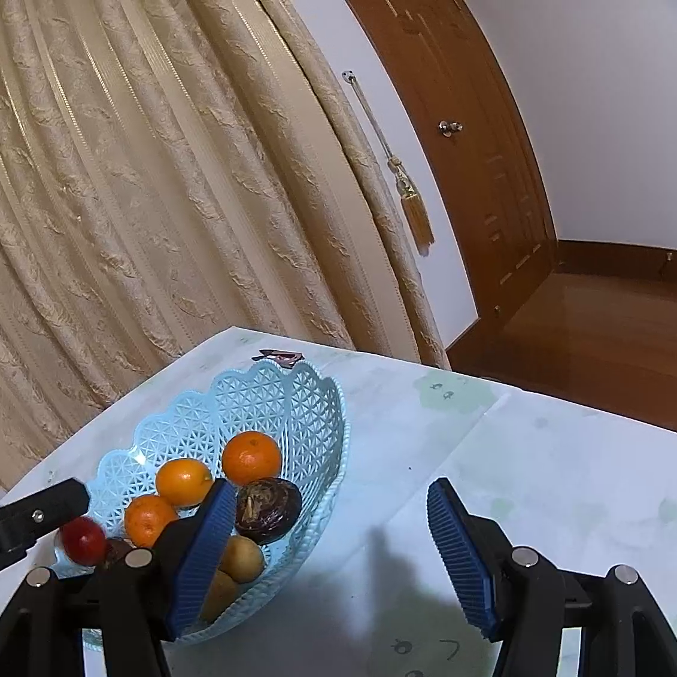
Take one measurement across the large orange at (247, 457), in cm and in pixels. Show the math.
Real span ≈ 3.8 cm
Opposite edges: (222, 465), (279, 448)
Apparent span = √((279 - 222)² + (465 - 448)²) = 59 px
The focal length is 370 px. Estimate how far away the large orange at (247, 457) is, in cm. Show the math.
Depth = focal length × real span / apparent span = 370 × 3.8 / 59 = 23.8 cm
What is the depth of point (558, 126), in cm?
131.4
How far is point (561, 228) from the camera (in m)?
1.74
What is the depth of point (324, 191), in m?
0.78
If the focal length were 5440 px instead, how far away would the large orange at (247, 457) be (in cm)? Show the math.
Depth = focal length × real span / apparent span = 5440 × 3.8 / 59 = 350.4 cm
